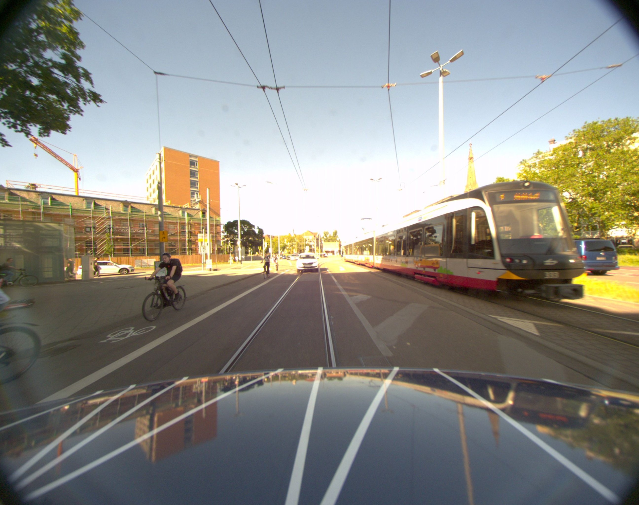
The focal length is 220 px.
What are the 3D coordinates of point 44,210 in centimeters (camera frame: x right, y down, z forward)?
(-4615, -738, 3747)

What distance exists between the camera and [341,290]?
9697 mm

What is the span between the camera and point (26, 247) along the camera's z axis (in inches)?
564

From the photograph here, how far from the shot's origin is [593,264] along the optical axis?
4.93 meters

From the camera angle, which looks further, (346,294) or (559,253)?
(346,294)

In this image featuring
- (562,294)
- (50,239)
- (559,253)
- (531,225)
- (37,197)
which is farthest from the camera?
(37,197)

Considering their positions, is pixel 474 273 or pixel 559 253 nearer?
pixel 559 253

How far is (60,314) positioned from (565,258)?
1378 cm

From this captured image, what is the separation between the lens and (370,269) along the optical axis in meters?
20.3

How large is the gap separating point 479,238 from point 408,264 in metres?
5.10

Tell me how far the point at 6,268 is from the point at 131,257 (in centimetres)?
3356

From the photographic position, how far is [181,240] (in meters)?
53.1

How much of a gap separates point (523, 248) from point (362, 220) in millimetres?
21167

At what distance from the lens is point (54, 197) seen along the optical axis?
4015cm

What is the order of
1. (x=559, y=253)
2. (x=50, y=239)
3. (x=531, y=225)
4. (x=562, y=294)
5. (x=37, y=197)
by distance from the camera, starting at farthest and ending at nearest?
(x=37, y=197) > (x=50, y=239) > (x=531, y=225) > (x=562, y=294) > (x=559, y=253)

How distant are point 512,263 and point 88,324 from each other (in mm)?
10805

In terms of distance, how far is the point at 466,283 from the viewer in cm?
677

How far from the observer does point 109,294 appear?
10.3 metres

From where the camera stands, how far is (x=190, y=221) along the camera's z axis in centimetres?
5262

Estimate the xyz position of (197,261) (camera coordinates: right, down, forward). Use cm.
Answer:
(-2750, 131, 4997)

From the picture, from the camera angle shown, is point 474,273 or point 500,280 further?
point 474,273

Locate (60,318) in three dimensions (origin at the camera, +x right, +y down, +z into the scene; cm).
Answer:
(-742, 182, 639)

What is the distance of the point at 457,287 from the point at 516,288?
65.7 inches
